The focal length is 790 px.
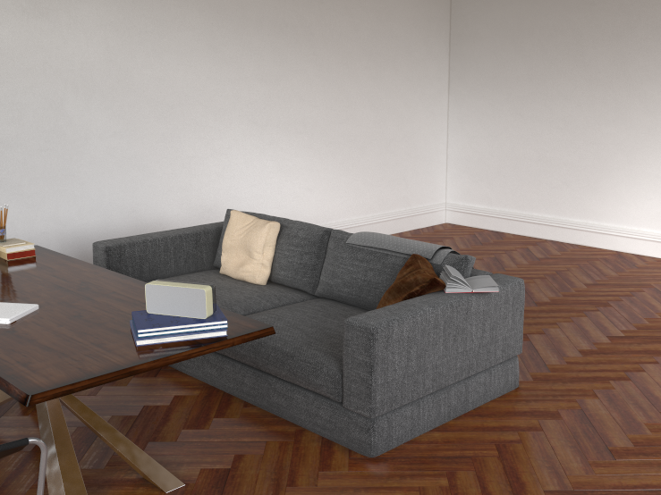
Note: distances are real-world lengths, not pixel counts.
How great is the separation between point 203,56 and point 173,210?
52.7 inches

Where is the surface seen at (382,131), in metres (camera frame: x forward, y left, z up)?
(8.52, -0.56, 1.24)

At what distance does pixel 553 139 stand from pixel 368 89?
201 cm

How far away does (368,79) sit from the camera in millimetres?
8255

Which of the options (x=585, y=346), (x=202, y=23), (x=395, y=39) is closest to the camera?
(x=585, y=346)

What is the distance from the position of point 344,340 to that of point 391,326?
231 millimetres

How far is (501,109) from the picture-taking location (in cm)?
869

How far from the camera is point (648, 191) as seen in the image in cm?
759

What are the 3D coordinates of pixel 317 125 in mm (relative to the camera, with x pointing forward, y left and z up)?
(7868, 130, 1204)

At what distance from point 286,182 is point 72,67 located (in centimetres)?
233

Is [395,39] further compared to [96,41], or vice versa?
[395,39]

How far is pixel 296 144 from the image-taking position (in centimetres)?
772

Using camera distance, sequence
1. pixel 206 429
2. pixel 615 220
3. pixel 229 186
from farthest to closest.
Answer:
pixel 615 220
pixel 229 186
pixel 206 429

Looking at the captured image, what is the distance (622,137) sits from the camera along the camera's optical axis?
7.71 m

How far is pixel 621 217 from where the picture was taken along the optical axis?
25.7ft

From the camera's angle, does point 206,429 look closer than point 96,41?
Yes

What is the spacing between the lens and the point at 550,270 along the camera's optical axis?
7.15 metres

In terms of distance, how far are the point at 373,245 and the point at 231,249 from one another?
120 cm

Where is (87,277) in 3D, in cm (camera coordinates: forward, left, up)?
(405, 122, -15)

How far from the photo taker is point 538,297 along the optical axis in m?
6.28

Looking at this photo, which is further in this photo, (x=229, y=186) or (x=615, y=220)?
(x=615, y=220)

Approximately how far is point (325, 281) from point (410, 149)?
4.19 m

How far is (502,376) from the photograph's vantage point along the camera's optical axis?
4351 millimetres
